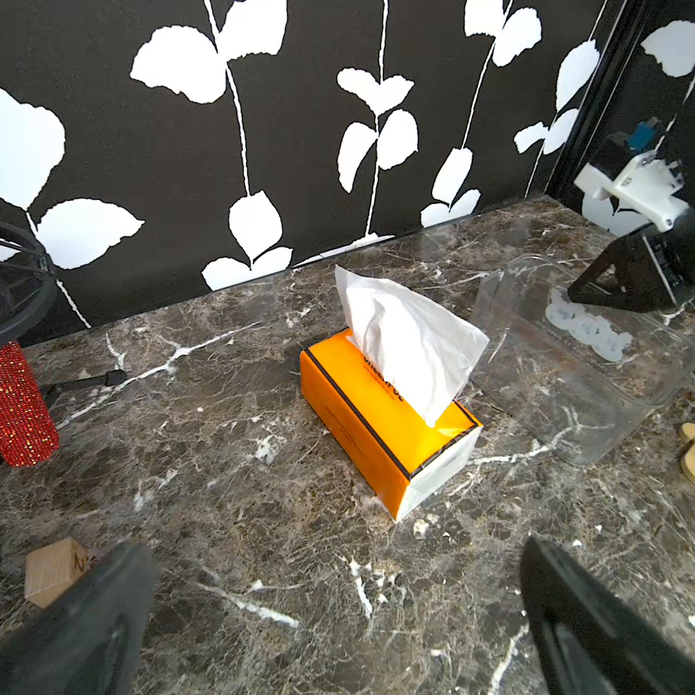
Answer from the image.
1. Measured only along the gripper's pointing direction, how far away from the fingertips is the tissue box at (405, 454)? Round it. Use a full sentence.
In the pointing direction, the distance still to close between the jaws and the tissue box is 7 inches.
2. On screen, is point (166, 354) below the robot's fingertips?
No.
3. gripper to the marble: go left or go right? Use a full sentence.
From the hand's current position, the marble is to the left.
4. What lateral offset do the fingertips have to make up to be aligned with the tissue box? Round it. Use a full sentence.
To line the gripper up with the tissue box, it needs to move 2 inches right.
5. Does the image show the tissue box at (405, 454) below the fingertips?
No.
